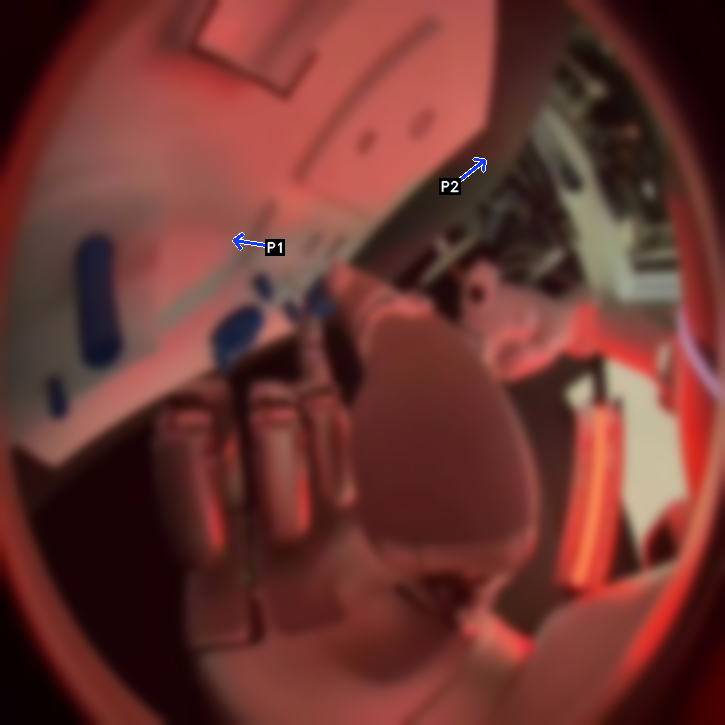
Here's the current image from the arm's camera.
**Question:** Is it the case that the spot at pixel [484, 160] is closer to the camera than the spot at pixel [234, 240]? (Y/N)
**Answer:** N

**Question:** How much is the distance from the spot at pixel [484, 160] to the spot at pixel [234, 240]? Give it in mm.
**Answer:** 371 mm

